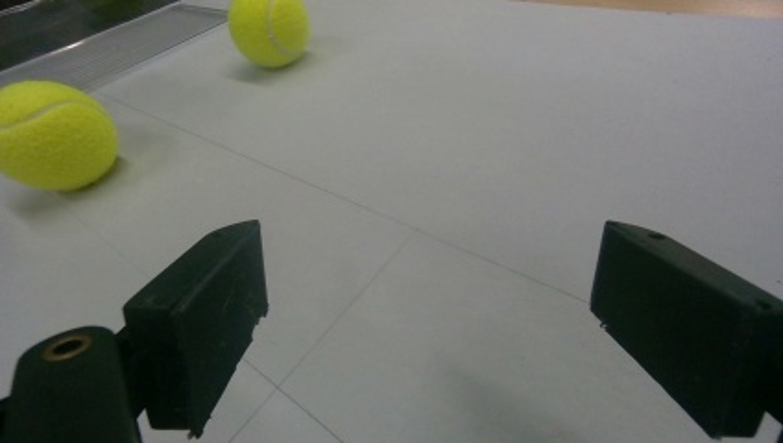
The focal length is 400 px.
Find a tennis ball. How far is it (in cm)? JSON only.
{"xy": [58, 133], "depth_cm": 23.1}
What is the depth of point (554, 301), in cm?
16.0
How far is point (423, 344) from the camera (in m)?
0.156
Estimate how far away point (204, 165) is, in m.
0.265
